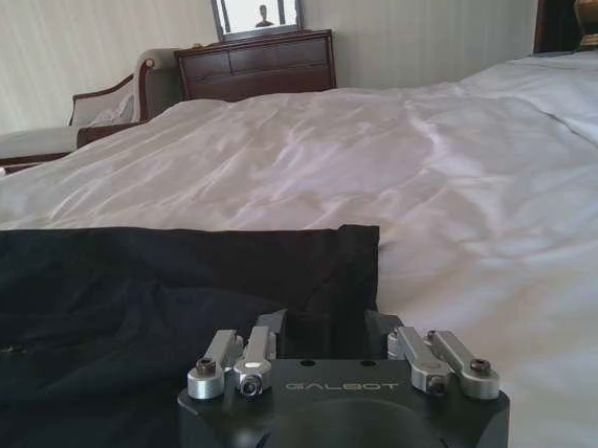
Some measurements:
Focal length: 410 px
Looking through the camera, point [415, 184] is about 560 mm away.
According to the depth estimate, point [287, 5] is 3233 mm from the camera.
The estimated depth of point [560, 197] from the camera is 428 mm.
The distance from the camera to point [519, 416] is 222 mm.
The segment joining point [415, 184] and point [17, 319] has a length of 468 mm.
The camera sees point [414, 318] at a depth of 311 mm.
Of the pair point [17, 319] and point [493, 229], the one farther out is point [493, 229].
